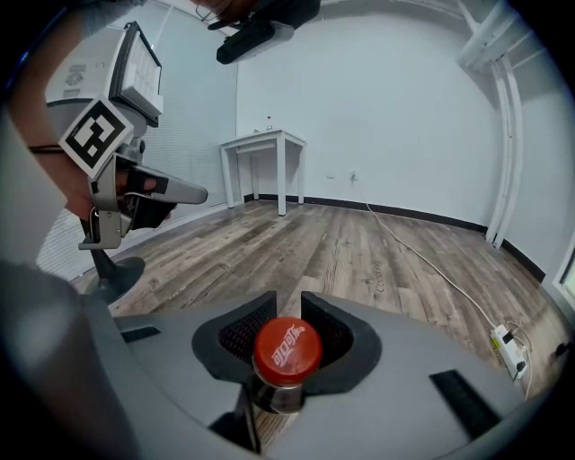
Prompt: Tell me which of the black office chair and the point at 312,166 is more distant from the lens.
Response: I don't see any black office chair in this image.

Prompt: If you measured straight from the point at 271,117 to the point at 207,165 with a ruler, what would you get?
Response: approx 3.3 feet

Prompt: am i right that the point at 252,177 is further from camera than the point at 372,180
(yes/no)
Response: Yes.

